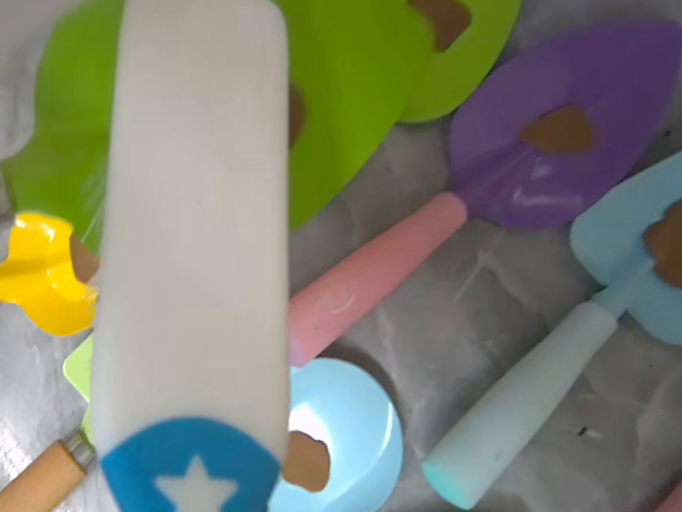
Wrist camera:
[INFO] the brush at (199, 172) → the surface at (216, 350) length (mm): 31
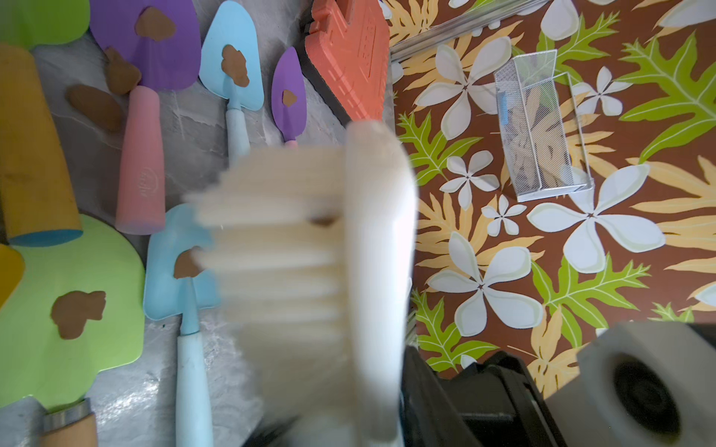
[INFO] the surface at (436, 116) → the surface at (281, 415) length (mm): 783
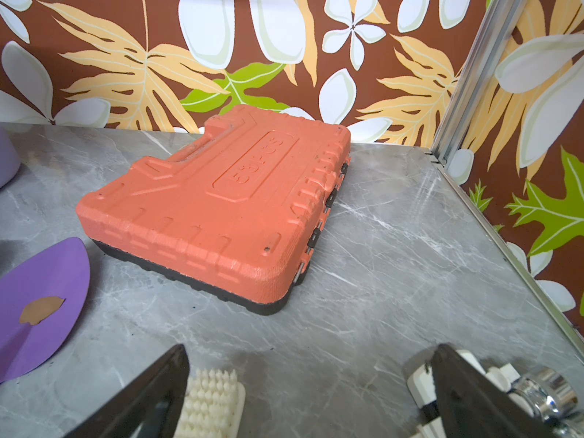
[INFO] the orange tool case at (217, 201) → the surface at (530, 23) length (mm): 464
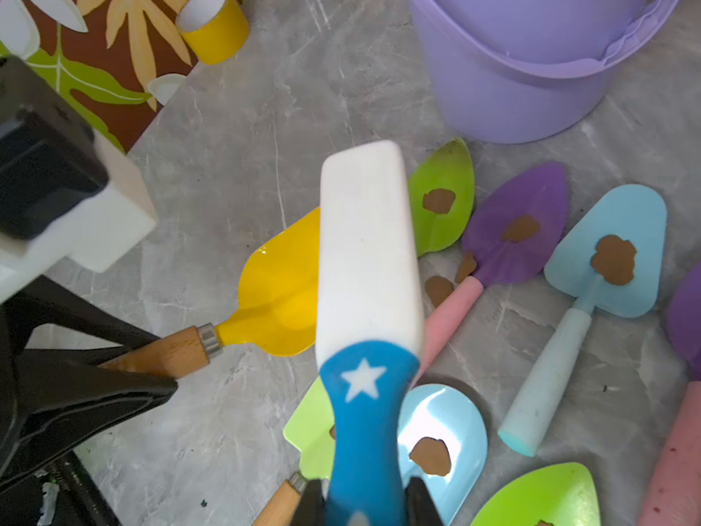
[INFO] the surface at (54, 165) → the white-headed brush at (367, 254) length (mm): 88
